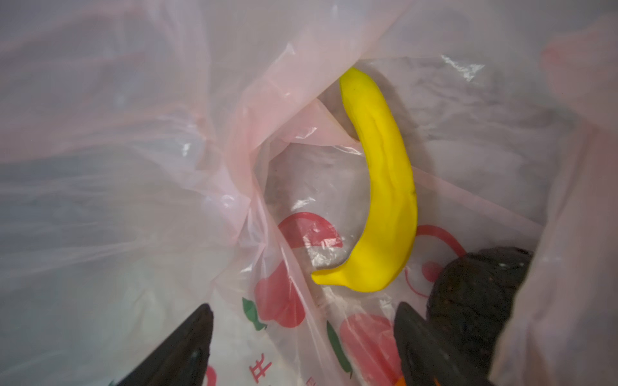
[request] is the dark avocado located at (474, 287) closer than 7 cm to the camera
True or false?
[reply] false
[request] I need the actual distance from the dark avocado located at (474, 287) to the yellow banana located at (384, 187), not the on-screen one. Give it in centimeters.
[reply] 7.1 cm
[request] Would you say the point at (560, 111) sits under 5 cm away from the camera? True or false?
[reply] false
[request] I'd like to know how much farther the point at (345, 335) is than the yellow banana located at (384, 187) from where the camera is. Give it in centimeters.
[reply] 3.1 cm
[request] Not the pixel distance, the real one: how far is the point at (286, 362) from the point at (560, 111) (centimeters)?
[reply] 26.1 cm
